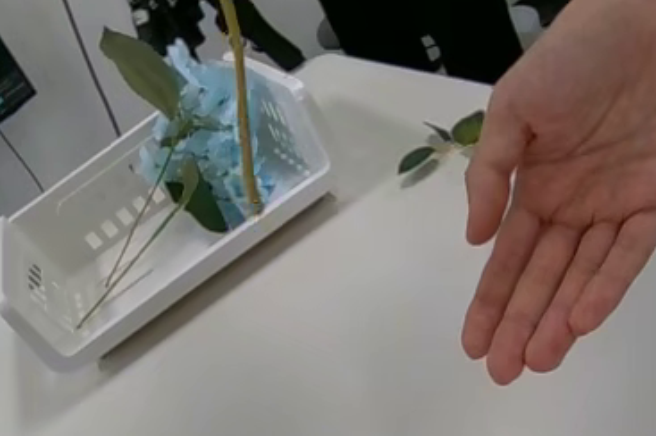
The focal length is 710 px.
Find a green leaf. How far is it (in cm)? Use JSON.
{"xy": [140, 65], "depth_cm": 72.4}
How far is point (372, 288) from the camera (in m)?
0.589
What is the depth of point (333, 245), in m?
0.667
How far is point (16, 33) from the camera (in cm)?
205.3
